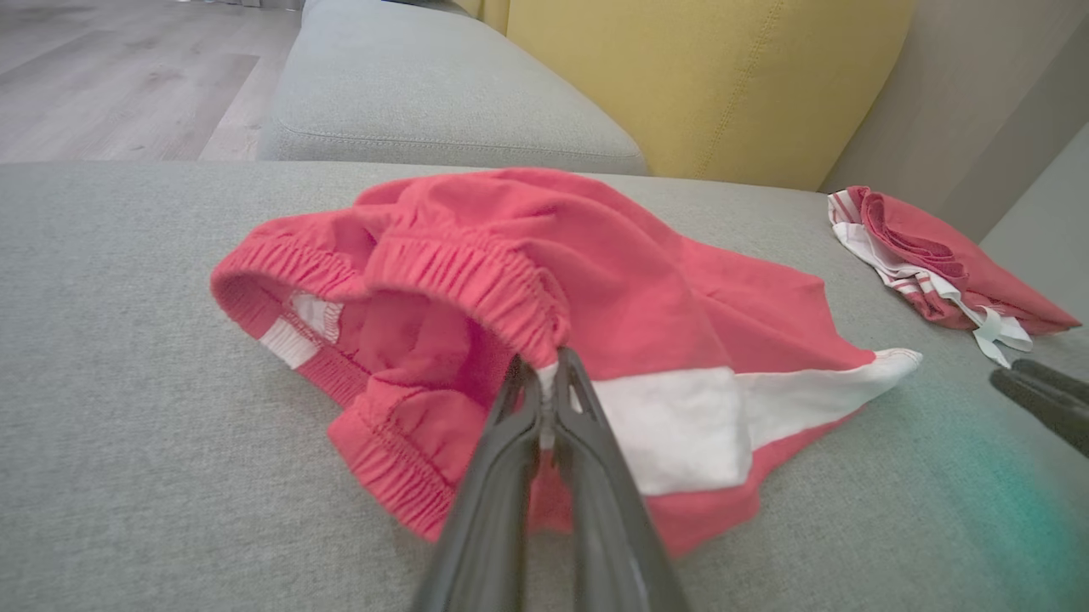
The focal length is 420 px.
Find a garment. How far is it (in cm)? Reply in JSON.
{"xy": [481, 266], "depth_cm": 10.0}
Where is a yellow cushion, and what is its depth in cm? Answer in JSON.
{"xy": [738, 82], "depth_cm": 57.3}
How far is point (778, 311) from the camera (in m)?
0.223
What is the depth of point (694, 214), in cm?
38.3
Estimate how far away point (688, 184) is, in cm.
46.4
